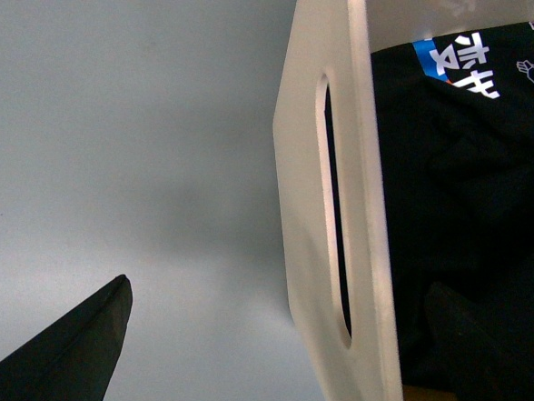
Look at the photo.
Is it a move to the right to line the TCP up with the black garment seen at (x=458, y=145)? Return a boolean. true
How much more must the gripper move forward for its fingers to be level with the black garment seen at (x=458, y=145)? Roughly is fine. 15 cm
